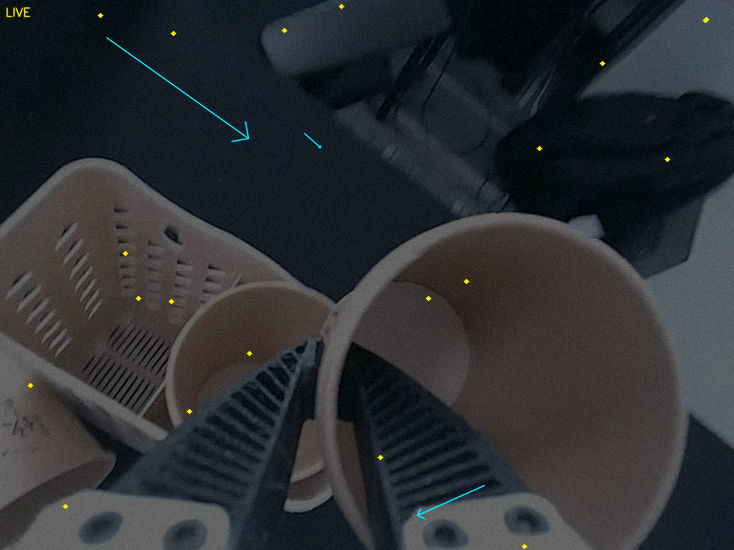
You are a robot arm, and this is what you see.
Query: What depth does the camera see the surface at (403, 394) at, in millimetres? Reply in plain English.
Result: Looking through the camera, the surface at (403, 394) is about 105 mm away.
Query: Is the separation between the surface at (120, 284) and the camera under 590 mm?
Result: Yes.
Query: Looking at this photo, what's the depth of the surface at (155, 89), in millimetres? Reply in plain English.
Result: The depth of the surface at (155, 89) is 378 mm.
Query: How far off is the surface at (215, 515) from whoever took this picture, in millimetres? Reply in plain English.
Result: Measured from the camera, the surface at (215, 515) is 74 mm away.
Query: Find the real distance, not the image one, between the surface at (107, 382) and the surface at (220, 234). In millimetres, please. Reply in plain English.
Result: The distance separating the surface at (107, 382) and the surface at (220, 234) is roughly 153 mm.
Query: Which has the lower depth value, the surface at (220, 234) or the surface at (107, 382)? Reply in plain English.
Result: Of the surface at (220, 234) and the surface at (107, 382), the shallower in depth is the surface at (220, 234).
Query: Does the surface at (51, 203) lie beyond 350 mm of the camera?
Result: No.
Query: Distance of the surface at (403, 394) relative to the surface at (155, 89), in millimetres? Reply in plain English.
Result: Measured point to point, the surface at (155, 89) and the surface at (403, 394) are 351 mm apart.
